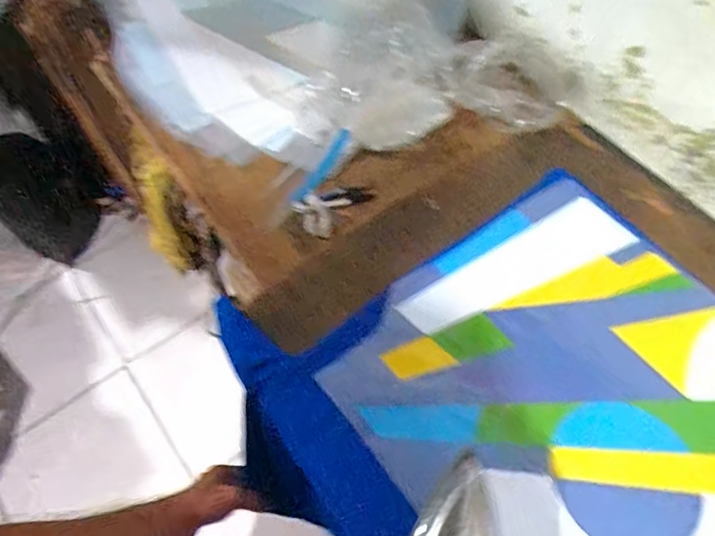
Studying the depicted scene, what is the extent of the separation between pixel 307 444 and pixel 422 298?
22.3 cm

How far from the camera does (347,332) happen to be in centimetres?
62.9

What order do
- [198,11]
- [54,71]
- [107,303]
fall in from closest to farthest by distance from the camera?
[198,11] → [54,71] → [107,303]

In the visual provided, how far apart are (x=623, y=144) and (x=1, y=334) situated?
1711 mm

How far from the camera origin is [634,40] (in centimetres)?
75.5

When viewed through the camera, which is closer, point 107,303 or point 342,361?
point 342,361

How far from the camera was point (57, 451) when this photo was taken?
1.407m

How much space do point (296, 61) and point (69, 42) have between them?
45.1 cm

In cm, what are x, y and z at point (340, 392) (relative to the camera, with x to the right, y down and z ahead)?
(-2.0, 14.3, 60.4)

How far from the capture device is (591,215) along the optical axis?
72.5cm

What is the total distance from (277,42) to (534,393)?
0.735 metres

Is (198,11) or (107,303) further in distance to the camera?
(107,303)

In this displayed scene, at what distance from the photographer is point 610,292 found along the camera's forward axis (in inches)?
26.04

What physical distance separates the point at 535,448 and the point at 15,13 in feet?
4.141

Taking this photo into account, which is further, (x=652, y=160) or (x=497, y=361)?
(x=652, y=160)

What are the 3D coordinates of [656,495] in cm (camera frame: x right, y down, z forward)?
(31.2, 23.8, 54.7)

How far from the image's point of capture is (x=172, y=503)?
556 mm

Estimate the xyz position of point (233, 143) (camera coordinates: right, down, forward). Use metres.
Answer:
(-0.195, -0.195, 0.823)

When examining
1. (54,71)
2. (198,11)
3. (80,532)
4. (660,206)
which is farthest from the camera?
(54,71)

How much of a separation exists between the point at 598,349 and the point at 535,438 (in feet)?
0.467

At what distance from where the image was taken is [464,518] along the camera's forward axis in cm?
42.5

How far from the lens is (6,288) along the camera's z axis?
159.6 cm

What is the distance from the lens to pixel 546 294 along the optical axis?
2.169 feet
